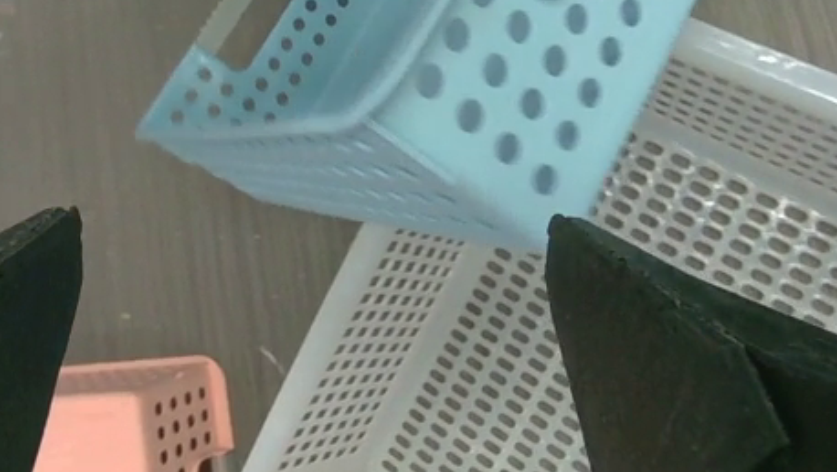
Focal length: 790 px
What is the lateral distance, with direction, from the gripper tips to the blue basket located at (465, 42)? Say it as you would aloud. four centimetres to the right
If you want to line up with the white basket located at (779, 247), is it a left or a right move? right
Along the gripper's pointing direction, would the blue basket located at (465, 42) lie beyond a 5 centimetres advance? yes
